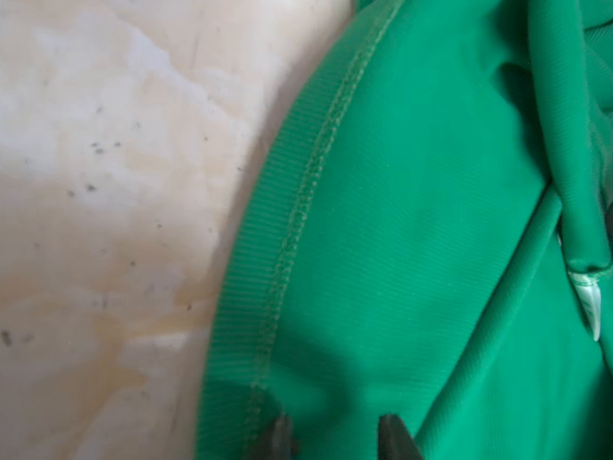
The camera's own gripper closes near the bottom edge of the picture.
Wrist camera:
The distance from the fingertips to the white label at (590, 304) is 0.15 m.
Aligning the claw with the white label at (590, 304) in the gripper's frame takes 0.13 m to the right and 0.02 m down.
